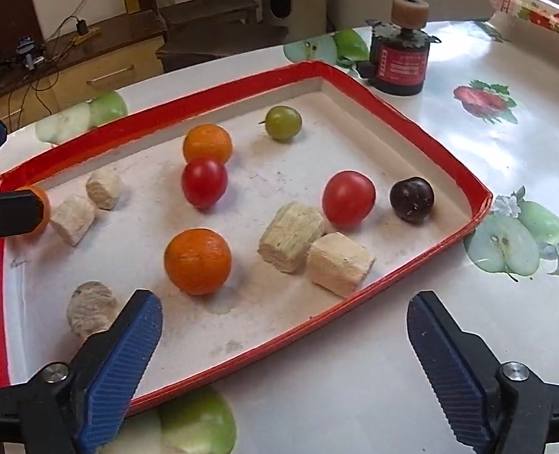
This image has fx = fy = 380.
Input: Distance to the point at (102,66) exceeds distance to the red label near (399,60) by how much? [centimetres]
Output: About 117.4 cm
Input: Distance to the point at (127,40) exceeds distance to the point at (132,351) by how much? [centimetres]
Output: About 138.9 cm
Input: Distance to the point at (219,228) exceeds distance to the point at (193,265) by how much? [centimetres]
Output: About 4.9 cm
Input: Camera-to-red-rimmed white tray near (386,250) range? [centimetres]
Output: About 22.0 cm
Input: What is the distance between the camera and the point at (91,236)? [centimetres]
Output: About 23.2 cm
Input: How far is it from the red label near (399,60) over to the red-rimmed white tray near (386,250)? [centimetres]
Output: About 18.9 cm
Input: In this picture, how far from the camera is the point at (444,261)? [centimetres]
Output: About 21.4 cm
